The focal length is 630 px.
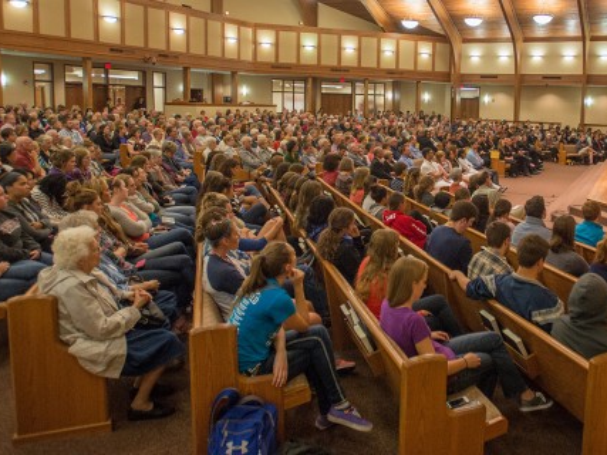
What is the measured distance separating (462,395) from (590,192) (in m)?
7.74

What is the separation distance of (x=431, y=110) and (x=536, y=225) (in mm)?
23905

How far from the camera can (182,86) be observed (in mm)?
21684

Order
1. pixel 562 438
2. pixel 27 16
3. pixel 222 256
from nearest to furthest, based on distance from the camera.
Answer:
pixel 562 438 → pixel 222 256 → pixel 27 16

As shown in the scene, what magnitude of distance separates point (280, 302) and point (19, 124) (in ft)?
30.9

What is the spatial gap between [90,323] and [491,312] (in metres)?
1.98

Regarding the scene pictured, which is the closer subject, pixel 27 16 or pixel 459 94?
pixel 27 16

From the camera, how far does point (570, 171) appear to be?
16.2 meters

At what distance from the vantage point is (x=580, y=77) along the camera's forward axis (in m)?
23.8

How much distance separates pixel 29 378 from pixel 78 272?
520 millimetres

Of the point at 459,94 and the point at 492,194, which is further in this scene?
the point at 459,94

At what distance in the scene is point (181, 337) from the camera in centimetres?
411

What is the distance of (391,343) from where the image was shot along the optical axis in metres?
2.65

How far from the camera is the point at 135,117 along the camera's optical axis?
44.4 ft

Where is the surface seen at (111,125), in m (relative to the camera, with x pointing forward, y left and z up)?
(10.55, 3.13, 1.66)

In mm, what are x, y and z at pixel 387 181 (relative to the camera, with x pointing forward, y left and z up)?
(9120, -1223, 673)

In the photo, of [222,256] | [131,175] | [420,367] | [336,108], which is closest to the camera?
[420,367]

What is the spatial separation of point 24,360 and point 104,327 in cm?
37

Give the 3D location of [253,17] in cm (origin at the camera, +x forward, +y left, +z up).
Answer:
(2378, 185, 785)

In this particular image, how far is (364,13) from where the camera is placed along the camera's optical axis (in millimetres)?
25875

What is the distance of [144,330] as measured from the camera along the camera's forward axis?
130 inches

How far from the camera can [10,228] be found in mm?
4185

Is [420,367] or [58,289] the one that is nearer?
[420,367]
